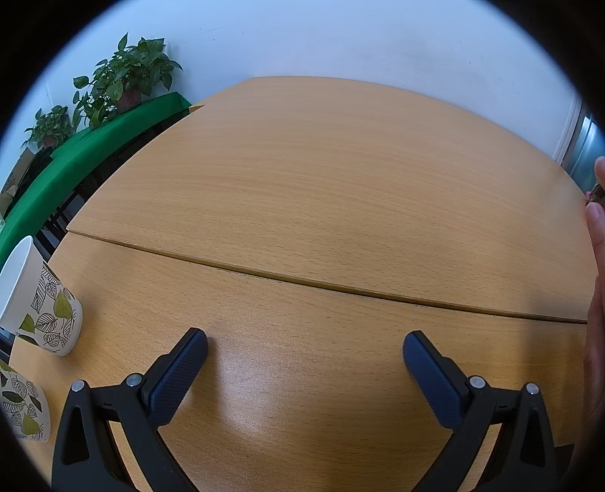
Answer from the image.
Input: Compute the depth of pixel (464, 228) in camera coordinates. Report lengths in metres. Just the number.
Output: 0.159
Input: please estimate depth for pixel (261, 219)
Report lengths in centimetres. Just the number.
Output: 16.3
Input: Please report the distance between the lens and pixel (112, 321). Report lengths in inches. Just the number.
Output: 4.4
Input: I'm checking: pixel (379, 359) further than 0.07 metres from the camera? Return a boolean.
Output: True
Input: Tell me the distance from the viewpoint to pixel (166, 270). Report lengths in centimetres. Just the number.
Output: 13.7
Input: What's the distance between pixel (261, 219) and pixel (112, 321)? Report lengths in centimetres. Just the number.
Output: 13.1
